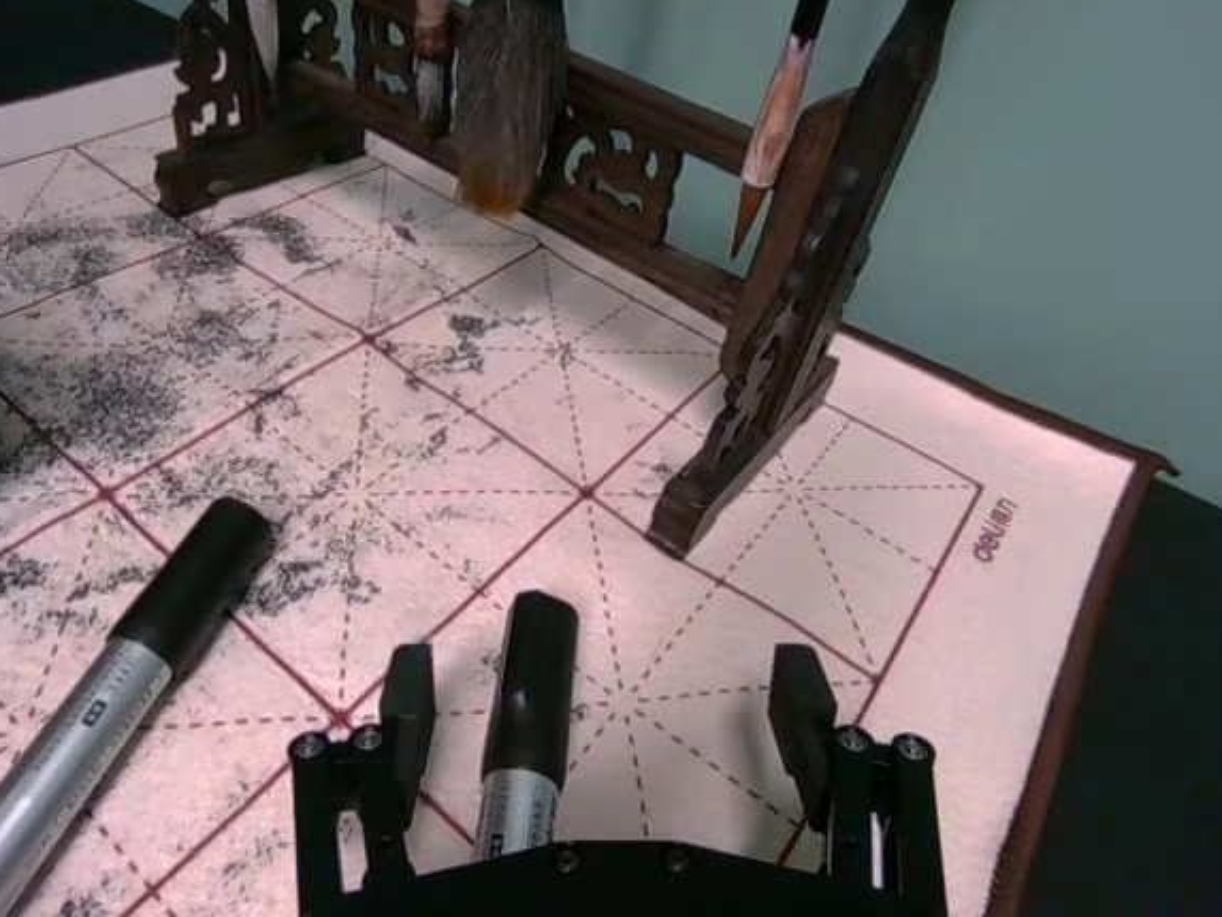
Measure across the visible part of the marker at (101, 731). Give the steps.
True size: about 1.7 cm
Opposite edges: (62, 702), (123, 748)
Size in the image = sqrt((123 - 62)^2 + (748 - 702)^2) = 76 px
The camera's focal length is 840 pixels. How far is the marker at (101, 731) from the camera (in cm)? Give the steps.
Distance from the camera = focal length * true size / size in the image = 840 * 1.7 / 76 = 18.8 cm
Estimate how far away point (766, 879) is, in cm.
10.2
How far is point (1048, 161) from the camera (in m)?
0.290
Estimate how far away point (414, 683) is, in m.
0.150
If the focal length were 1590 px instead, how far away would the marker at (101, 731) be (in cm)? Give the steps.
Distance from the camera = focal length * true size / size in the image = 1590 * 1.7 / 76 = 35.6 cm
